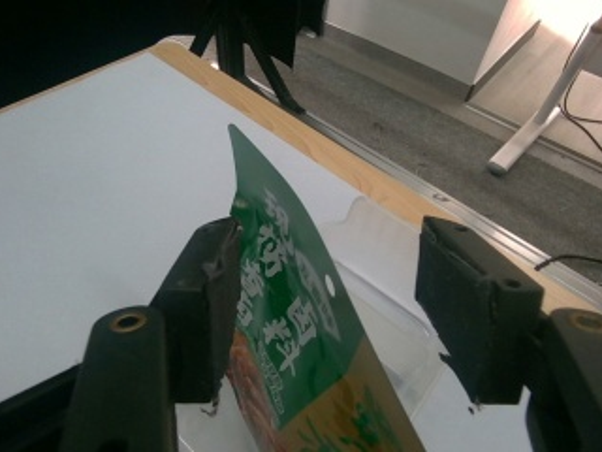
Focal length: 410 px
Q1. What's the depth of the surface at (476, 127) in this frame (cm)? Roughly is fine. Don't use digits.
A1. one hundred fifty-six centimetres

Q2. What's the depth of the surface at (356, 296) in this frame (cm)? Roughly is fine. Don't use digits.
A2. thirty-nine centimetres

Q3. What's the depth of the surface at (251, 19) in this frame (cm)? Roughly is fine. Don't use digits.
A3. one hundred forty-four centimetres

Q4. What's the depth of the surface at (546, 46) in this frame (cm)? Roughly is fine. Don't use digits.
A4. one hundred ninety-six centimetres

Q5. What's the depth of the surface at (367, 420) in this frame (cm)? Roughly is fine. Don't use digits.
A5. fifteen centimetres

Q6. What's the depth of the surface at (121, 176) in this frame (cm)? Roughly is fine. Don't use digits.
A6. forty-six centimetres

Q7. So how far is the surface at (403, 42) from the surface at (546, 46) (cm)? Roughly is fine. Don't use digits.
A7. eighty-three centimetres

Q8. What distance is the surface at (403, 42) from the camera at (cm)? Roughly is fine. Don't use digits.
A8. one hundred sixty-six centimetres

